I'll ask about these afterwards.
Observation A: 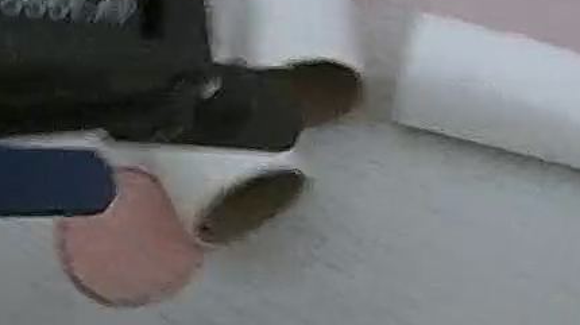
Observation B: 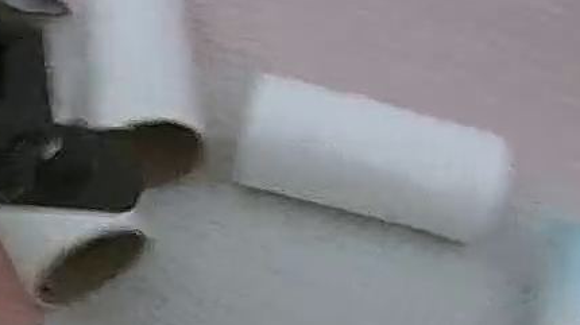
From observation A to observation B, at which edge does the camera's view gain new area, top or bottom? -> top
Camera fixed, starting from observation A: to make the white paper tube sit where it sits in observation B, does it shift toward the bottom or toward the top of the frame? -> toward the bottom
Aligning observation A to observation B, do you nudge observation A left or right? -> left
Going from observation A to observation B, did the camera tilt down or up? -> up
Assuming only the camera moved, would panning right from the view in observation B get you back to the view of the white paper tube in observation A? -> no
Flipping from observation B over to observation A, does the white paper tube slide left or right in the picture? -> right
